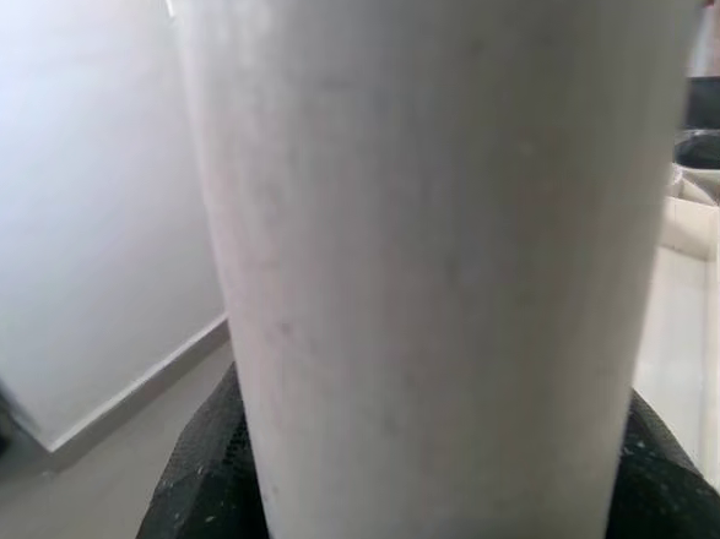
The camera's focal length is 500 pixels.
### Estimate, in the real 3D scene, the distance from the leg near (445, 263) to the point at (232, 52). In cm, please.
about 2.9 cm

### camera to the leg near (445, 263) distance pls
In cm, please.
about 4.8 cm

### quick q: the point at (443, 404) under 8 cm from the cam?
yes

